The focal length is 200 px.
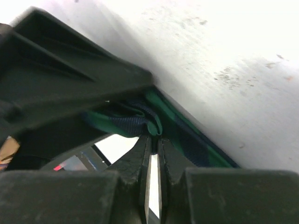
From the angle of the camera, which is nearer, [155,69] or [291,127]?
[291,127]

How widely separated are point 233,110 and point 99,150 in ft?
0.888

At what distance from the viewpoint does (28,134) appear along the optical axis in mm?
153

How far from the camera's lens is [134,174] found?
0.235 feet

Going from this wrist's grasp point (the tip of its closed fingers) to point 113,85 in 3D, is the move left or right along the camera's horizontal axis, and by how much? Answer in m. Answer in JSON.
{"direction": "left", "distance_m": 0.025}

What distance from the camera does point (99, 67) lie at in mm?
126

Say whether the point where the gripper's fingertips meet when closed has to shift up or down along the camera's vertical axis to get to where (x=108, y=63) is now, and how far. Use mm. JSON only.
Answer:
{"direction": "up", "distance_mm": 49}

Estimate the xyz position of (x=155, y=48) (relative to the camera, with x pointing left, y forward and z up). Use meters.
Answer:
(-0.004, 0.127, 0.040)

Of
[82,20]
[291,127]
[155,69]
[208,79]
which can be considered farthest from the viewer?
[82,20]

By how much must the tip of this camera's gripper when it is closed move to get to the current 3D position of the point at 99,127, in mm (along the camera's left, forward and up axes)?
(42, 10, 6)

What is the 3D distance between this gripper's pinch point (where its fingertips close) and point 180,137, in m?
0.021

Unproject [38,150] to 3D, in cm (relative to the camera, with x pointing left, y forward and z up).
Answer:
(8.0, 14.8, -2.8)

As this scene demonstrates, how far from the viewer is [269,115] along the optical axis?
0.094 metres

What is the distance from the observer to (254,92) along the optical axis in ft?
0.308

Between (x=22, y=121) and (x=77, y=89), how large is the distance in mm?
31

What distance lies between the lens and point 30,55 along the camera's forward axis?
0.375ft

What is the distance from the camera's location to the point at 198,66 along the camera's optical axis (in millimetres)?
111

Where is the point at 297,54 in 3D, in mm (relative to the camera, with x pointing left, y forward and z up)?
(-56, 74, 22)

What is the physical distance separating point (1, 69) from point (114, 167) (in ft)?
0.258

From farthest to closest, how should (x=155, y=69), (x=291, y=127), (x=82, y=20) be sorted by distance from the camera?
(x=82, y=20)
(x=155, y=69)
(x=291, y=127)

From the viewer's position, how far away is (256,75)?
0.089m

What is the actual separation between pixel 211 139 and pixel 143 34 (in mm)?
80

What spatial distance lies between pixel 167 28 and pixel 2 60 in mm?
87

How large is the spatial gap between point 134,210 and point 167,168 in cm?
2.3

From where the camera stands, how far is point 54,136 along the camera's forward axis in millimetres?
156

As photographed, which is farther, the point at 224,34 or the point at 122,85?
the point at 122,85
